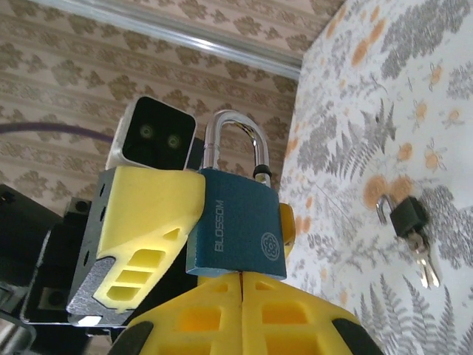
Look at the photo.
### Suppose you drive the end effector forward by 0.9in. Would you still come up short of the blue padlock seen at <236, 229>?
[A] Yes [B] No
[B]

